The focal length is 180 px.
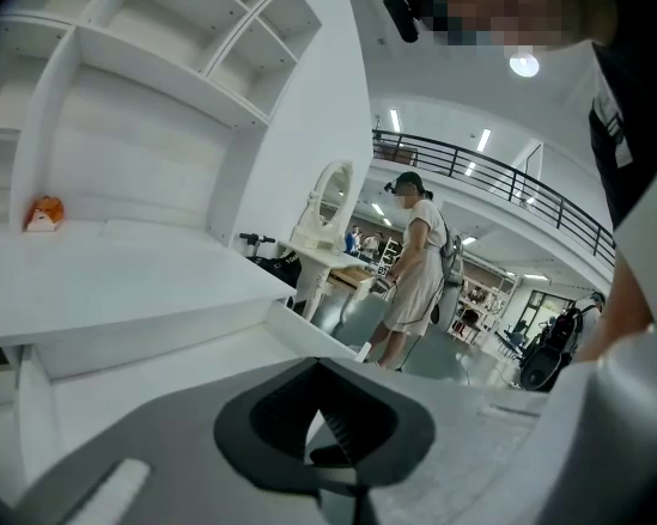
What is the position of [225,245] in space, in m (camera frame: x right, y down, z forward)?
(-0.402, -0.069, 0.645)

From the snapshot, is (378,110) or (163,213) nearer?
(163,213)

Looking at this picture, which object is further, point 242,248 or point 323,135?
point 323,135

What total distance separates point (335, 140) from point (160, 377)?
5.336ft

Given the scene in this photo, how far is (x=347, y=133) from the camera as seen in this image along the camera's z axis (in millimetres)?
1377

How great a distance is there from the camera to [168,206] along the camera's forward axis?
0.545m

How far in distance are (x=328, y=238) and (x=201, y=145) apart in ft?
3.773

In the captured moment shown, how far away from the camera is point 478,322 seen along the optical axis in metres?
3.189

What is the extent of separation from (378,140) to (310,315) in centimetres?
417.2

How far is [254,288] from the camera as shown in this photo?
427 millimetres

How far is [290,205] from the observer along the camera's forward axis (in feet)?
3.838

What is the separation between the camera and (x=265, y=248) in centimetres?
109.4

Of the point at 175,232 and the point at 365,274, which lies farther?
the point at 365,274

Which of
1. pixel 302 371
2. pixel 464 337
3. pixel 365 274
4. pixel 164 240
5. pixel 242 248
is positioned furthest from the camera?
pixel 464 337

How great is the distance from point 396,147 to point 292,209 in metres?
3.495

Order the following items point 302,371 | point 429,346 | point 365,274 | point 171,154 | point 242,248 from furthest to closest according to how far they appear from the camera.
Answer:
point 429,346 → point 365,274 → point 242,248 → point 171,154 → point 302,371

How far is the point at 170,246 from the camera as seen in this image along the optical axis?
0.419 meters

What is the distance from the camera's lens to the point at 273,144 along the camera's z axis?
0.830m

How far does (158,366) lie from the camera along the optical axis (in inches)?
8.80

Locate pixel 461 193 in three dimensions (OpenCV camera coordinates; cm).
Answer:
(252.1, -132.1, 294.3)

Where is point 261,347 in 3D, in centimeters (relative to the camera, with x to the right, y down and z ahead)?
(-17.0, 21.9, 41.8)

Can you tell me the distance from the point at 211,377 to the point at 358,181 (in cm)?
210.4

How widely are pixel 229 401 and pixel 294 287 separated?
0.935 metres
